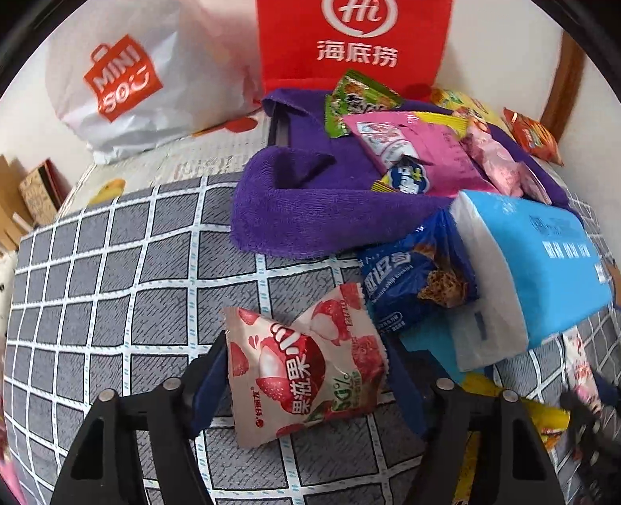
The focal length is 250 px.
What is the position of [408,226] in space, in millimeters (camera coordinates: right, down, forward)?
(55, -16, 130)

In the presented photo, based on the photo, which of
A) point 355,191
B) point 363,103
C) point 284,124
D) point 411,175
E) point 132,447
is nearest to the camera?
point 132,447

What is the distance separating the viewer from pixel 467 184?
0.458 ft

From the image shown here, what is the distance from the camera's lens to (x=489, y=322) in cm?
8.7

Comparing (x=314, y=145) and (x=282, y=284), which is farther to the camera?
(x=314, y=145)

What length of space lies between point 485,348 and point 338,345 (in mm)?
73

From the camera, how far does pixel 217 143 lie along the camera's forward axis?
23.3 cm

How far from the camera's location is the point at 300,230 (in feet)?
0.417

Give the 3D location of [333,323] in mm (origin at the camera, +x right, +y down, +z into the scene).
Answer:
(10, 30, 99)

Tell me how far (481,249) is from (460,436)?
8.4 cm

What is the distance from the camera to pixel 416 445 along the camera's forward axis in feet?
0.272

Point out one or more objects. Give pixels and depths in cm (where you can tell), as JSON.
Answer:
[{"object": "lychee jelly pouch", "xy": [300, 361], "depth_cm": 8.8}, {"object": "blue tissue pack", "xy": [531, 266]}, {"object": "checked bedsheet", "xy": [113, 274], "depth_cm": 13.2}]

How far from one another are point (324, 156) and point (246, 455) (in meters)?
0.203

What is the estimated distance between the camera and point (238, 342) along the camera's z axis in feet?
0.312

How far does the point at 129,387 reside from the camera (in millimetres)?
92

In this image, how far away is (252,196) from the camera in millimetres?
130

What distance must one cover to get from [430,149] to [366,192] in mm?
60

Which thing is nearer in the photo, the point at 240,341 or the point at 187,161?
the point at 240,341
